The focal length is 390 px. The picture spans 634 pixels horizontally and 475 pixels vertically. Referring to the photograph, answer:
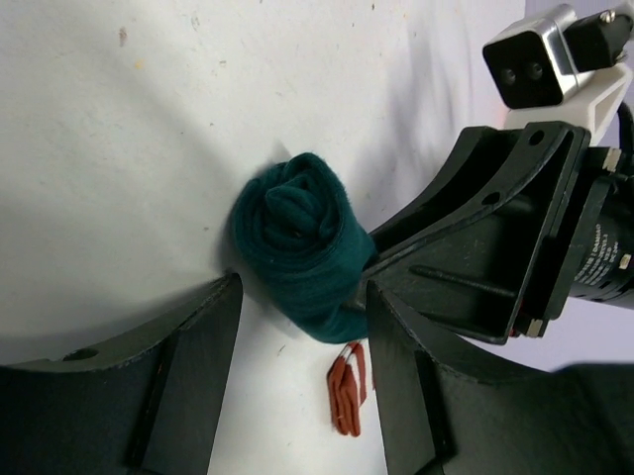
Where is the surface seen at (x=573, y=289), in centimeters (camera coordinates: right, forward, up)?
(13.3, 19.8, -2.6)

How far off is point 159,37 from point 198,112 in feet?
0.075

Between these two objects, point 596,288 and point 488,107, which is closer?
point 596,288

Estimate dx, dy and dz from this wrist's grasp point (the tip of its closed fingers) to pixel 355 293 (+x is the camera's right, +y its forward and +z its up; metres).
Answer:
(0.023, 0.015, -0.005)

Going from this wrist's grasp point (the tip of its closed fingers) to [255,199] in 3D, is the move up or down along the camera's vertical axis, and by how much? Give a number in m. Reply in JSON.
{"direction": "up", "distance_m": 0.033}

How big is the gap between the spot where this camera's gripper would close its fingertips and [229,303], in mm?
29

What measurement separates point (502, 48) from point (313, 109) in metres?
0.110

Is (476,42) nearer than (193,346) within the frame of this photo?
No

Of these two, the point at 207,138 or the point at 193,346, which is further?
the point at 207,138

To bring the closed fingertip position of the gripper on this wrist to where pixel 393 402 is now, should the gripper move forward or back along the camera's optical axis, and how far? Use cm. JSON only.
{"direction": "back", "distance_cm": 5.4}

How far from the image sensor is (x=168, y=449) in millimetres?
84

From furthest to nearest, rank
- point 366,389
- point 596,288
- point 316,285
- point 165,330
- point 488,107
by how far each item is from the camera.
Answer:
point 488,107 → point 366,389 → point 596,288 → point 316,285 → point 165,330

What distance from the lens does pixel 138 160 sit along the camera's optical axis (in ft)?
0.349

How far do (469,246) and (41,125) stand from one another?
159 mm

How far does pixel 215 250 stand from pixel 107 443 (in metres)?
0.082

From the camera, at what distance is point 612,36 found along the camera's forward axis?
0.172 metres

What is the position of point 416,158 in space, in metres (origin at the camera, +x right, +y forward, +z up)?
(0.079, 0.304, 0.064)

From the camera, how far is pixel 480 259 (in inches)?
6.90

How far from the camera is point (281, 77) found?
0.149 meters

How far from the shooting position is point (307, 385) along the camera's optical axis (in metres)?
0.232

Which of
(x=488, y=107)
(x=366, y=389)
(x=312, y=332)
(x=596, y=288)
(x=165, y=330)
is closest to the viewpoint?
(x=165, y=330)

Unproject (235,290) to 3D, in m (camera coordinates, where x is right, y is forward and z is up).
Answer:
(-0.030, 0.144, -0.019)

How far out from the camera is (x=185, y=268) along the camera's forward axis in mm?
130

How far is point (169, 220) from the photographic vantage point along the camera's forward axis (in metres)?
0.120

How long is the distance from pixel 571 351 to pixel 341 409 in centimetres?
54.5

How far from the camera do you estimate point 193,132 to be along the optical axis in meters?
0.120
